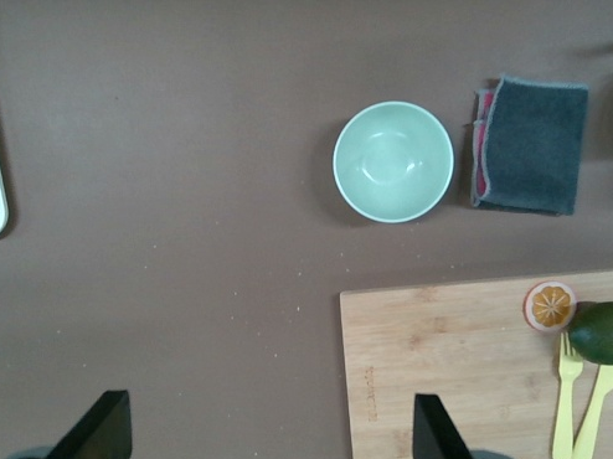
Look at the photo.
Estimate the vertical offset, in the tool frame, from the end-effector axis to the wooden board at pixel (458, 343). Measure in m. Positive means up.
-0.112

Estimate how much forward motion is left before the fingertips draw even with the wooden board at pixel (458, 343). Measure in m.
0.368

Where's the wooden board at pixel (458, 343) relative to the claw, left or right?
right

